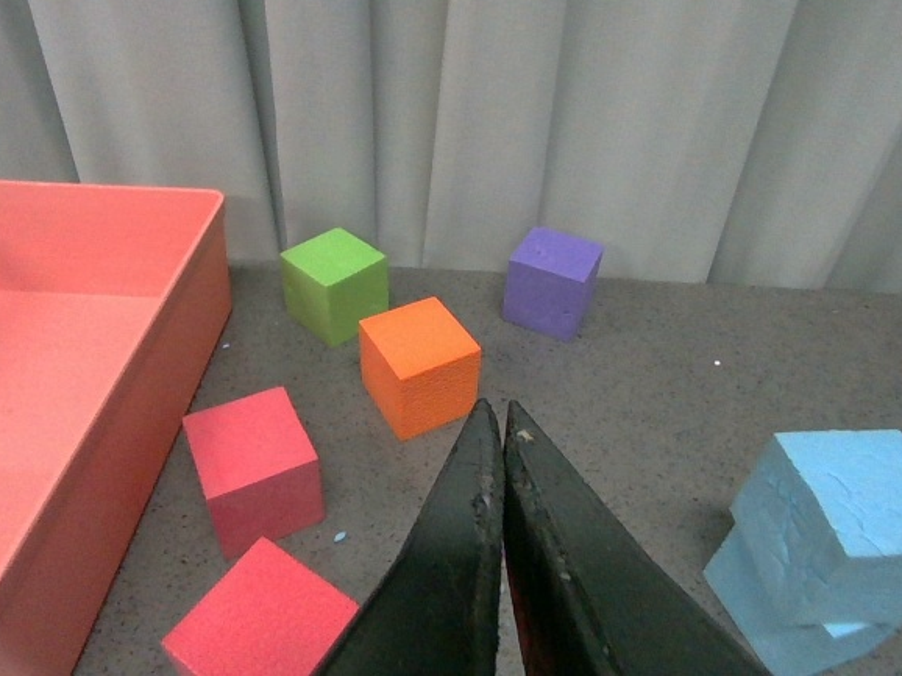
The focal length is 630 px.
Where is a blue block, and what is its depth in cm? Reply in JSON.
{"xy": [832, 515], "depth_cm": 24.5}
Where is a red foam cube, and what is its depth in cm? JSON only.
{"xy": [250, 445], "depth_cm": 33.0}
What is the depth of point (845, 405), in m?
0.47
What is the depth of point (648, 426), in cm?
44.0
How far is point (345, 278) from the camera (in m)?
0.46
